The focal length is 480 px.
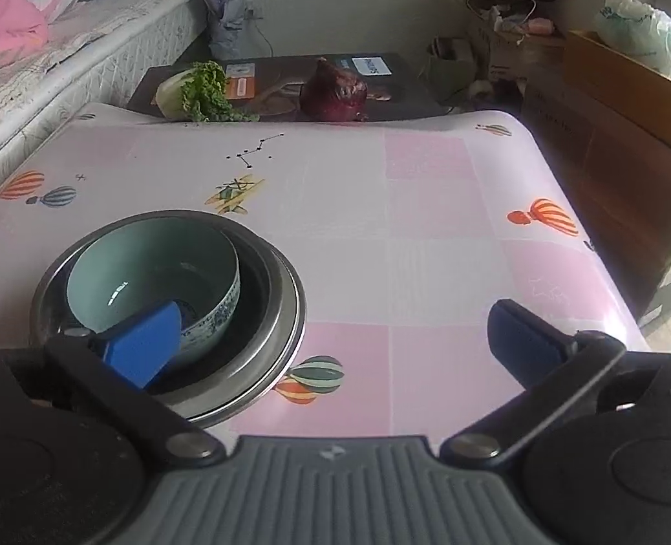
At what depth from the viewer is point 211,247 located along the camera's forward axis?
32.4cm

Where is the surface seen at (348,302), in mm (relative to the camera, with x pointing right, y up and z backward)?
(10, -24, -377)

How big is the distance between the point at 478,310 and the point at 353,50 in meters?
1.769

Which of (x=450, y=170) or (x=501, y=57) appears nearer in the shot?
(x=450, y=170)

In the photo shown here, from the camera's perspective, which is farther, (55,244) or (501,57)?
(501,57)

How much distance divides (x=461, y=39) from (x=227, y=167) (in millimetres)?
1567

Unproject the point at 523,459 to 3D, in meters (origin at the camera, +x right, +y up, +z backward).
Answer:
(0.025, -0.026, -0.058)

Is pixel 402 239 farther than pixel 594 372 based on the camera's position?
Yes

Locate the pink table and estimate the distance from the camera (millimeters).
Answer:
[443,211], 462 millimeters

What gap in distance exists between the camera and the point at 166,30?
4.072 feet

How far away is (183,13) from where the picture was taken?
1381mm

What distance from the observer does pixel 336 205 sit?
0.469 m

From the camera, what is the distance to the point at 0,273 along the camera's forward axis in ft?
1.245

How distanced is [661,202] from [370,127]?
2.050ft

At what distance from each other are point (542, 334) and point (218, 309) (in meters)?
0.206

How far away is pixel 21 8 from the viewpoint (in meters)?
0.750

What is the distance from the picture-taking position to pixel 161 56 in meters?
1.244

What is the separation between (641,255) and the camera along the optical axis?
2.851 ft

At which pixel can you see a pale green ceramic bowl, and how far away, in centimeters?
[152,269], 33.8 centimeters
